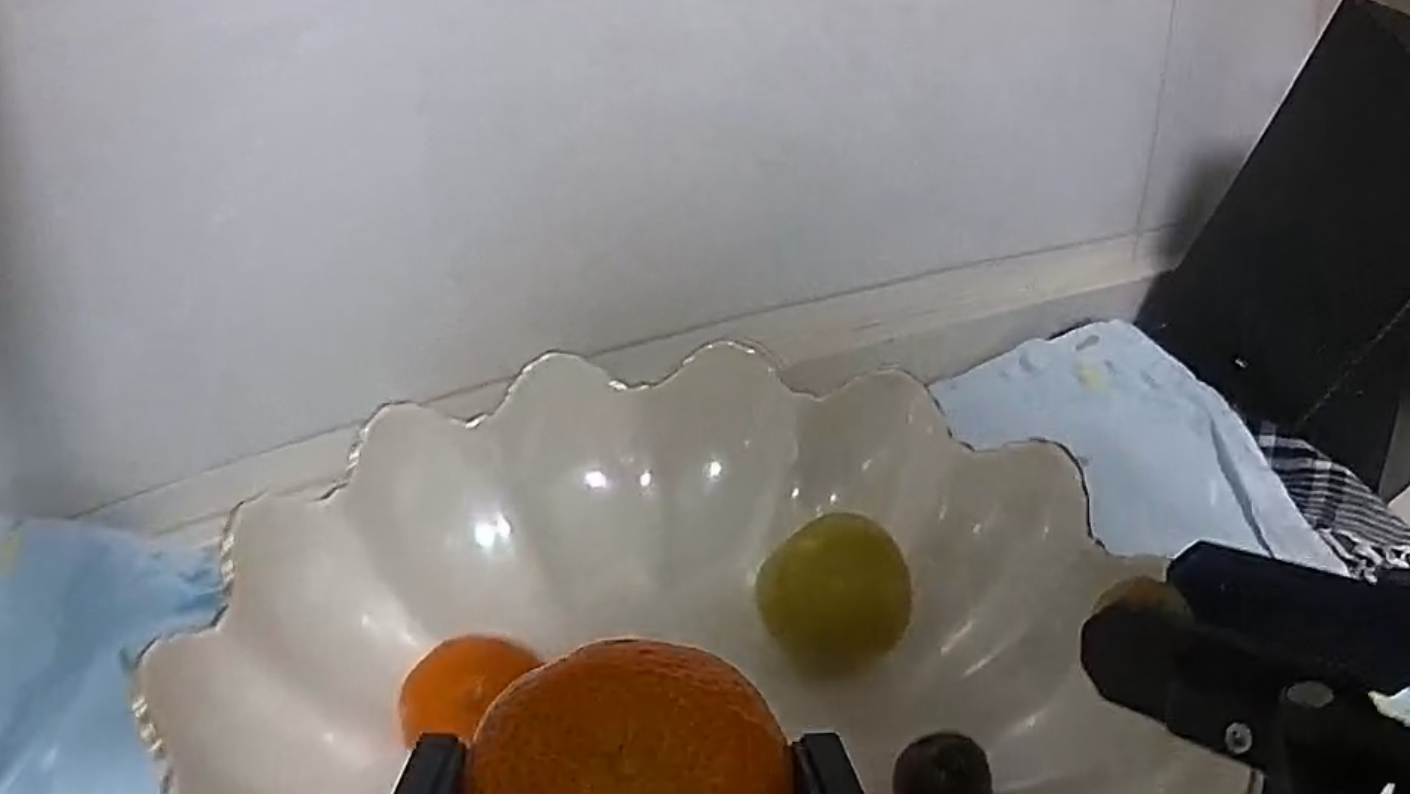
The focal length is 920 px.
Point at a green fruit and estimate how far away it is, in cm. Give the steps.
Location: (831, 594)
Edges: (774, 637), (901, 552)
Apparent size = sqrt((901 - 774)**2 + (637 - 552)**2) = 153 px
Real size ~ 4.6 cm
Distance = focal length * real size / apparent size = 920 * 4.6 / 153 = 27.7 cm
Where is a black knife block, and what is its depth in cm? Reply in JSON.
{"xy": [1379, 197], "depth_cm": 27.7}
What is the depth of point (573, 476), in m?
0.322
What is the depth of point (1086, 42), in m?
0.349
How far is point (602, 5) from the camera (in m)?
0.264
